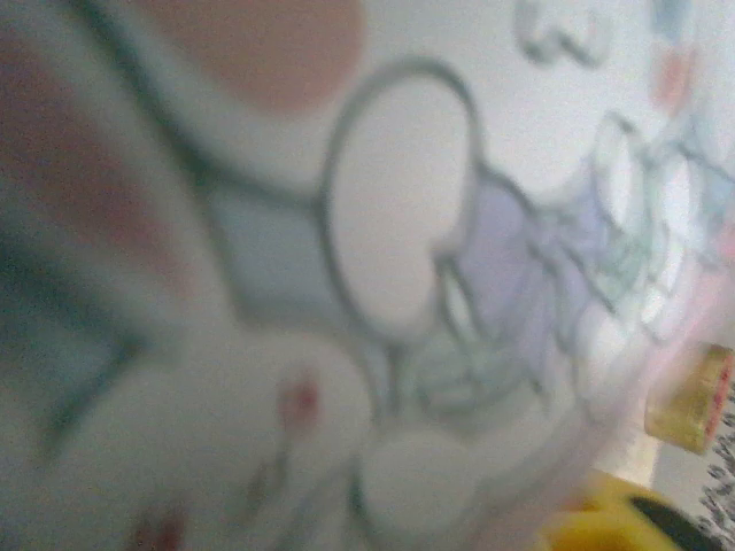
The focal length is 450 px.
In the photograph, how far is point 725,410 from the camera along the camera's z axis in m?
0.47

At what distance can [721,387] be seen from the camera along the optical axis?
381mm

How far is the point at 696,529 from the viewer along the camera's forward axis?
56 mm

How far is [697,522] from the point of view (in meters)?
0.49

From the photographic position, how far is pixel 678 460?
502 mm

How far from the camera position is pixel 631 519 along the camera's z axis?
5.8cm

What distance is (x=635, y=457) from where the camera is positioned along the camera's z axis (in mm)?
395
